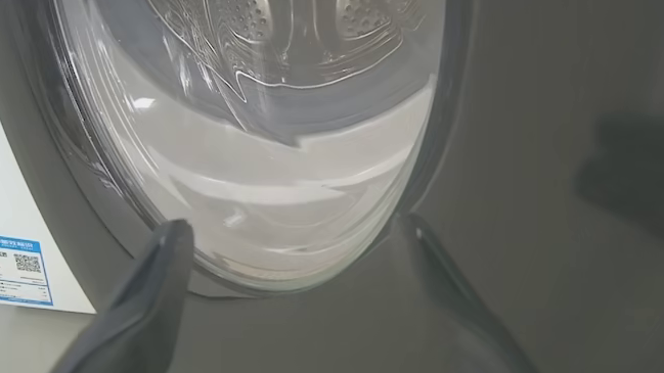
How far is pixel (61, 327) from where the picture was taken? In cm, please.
58.9
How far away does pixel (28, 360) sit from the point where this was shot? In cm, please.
55.3
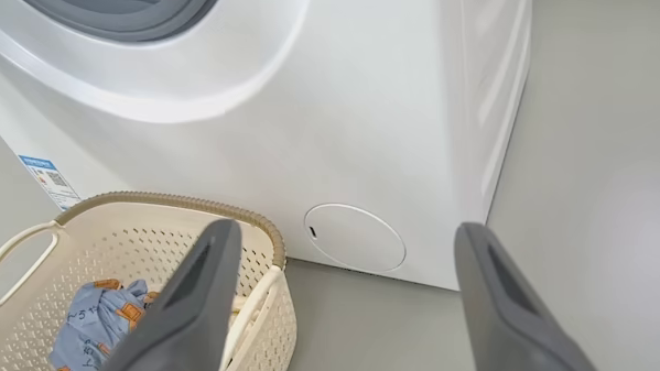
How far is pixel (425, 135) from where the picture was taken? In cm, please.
40.8
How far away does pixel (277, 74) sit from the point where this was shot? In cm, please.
42.0
